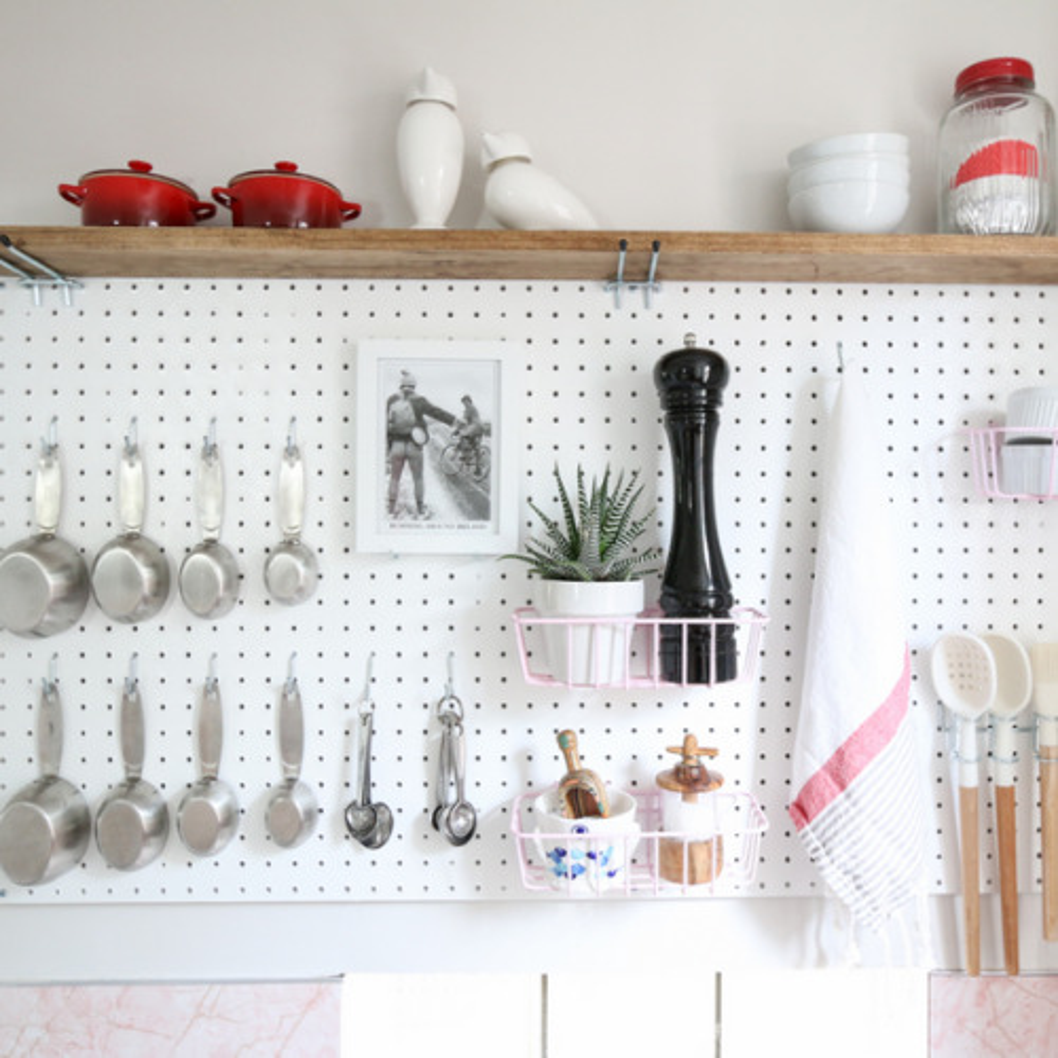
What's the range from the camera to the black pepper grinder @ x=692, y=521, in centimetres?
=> About 105.1cm.
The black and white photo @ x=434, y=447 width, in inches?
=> It measures about 5.8in.
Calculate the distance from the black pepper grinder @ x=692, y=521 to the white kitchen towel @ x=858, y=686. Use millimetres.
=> Roughly 218mm.
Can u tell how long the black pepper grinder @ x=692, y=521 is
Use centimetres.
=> It's 32.0cm long.
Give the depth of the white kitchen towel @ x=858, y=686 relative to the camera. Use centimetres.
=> It's 105.7cm away.
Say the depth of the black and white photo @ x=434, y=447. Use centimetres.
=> Estimated at 111.0cm.
